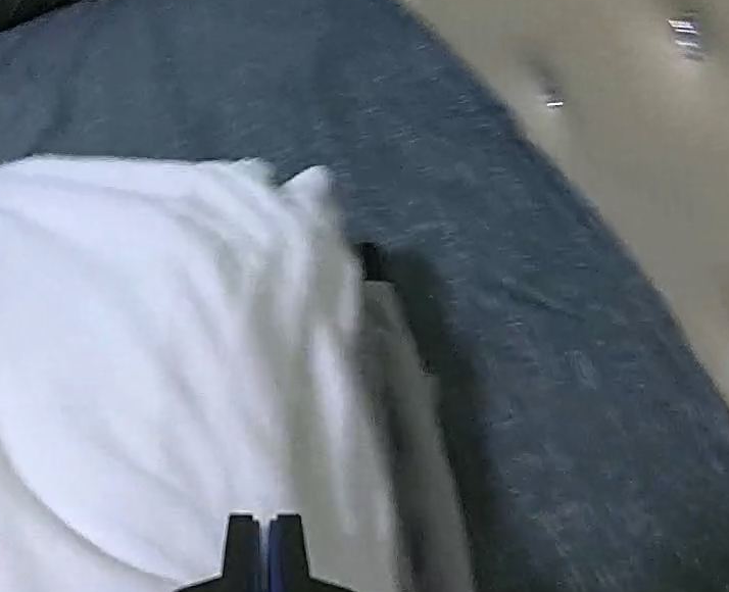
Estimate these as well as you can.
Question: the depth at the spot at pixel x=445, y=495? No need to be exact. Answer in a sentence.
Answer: The estimated depth of the spot at pixel x=445, y=495 from the camera is 0.24 metres.

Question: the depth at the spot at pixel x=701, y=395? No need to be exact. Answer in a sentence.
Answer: The estimated depth of the spot at pixel x=701, y=395 from the camera is 0.26 metres.

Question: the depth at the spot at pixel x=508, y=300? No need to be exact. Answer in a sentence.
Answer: The estimated depth of the spot at pixel x=508, y=300 from the camera is 0.31 metres.

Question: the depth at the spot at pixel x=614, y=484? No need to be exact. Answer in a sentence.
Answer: The estimated depth of the spot at pixel x=614, y=484 from the camera is 0.24 metres.

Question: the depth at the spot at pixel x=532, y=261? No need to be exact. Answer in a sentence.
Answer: The estimated depth of the spot at pixel x=532, y=261 from the camera is 0.32 metres.

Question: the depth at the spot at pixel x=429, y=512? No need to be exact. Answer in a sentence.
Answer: The estimated depth of the spot at pixel x=429, y=512 from the camera is 0.23 metres.

